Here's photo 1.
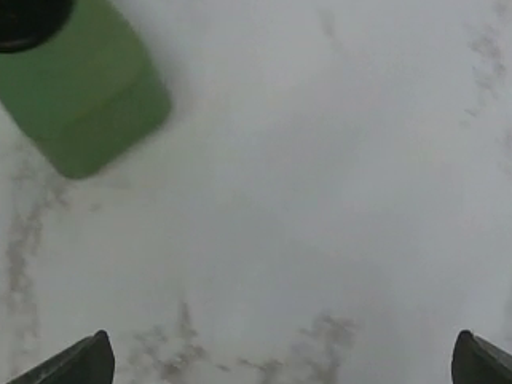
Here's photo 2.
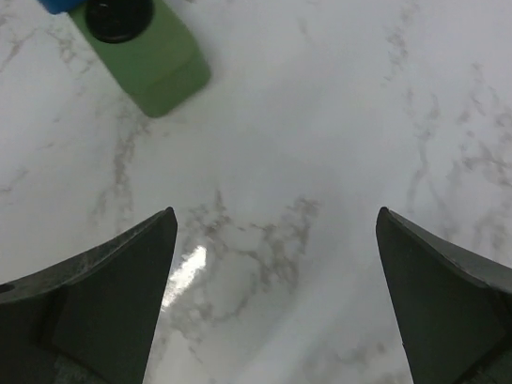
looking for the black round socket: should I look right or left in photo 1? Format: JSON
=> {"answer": "left"}
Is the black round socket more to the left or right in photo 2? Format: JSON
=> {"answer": "left"}
